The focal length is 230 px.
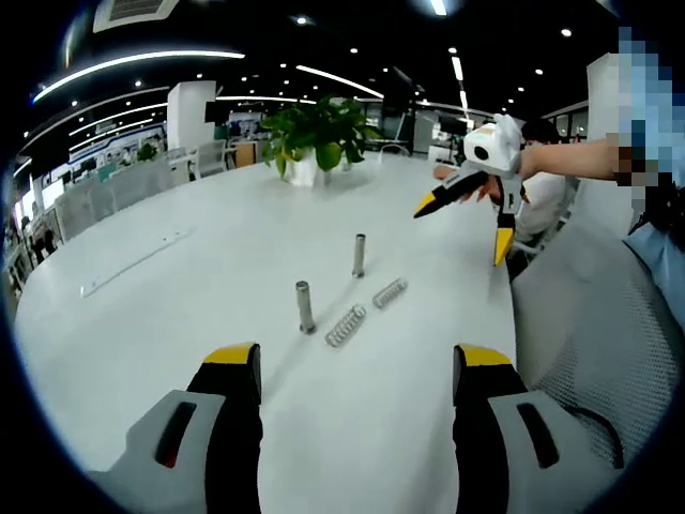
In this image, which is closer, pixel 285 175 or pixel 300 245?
pixel 300 245

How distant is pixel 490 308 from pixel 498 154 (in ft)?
0.649

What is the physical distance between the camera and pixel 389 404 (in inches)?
5.81

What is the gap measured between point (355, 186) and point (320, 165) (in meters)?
0.149

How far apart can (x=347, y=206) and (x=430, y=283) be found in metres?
0.314

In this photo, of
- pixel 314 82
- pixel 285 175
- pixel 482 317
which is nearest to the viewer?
pixel 482 317

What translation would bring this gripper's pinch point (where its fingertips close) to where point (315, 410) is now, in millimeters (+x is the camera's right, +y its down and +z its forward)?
(-32, 65, 25)

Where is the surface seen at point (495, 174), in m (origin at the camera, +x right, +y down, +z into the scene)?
(0.202, -0.108, 0.262)

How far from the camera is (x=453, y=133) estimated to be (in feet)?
14.409

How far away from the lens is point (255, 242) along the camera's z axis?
0.362 m

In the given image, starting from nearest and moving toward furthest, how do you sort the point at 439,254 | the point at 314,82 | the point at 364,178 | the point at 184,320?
the point at 184,320 → the point at 439,254 → the point at 364,178 → the point at 314,82

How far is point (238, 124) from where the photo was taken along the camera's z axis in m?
4.857

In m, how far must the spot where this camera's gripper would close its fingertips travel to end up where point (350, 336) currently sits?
0.098

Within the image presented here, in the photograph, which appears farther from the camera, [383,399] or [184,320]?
[184,320]

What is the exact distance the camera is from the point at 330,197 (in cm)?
59.1

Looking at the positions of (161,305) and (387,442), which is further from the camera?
(161,305)

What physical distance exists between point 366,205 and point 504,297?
385mm

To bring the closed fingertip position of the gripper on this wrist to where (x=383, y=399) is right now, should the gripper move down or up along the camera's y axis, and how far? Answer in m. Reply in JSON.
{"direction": "down", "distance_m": 0.061}

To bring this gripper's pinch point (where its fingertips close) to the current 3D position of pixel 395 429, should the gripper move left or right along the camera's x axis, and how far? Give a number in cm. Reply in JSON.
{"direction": "right", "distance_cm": 2.9}

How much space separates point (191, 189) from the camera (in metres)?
0.713

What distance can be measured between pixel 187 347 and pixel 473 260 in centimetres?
41.8

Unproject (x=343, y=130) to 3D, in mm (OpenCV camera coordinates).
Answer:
(-26, -344, 585)

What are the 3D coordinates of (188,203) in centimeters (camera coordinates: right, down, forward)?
(-49.8, -14.1, 55.0)

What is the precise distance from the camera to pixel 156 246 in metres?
0.326

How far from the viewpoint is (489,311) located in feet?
0.787

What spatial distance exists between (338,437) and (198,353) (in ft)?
0.496

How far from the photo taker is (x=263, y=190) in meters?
0.651
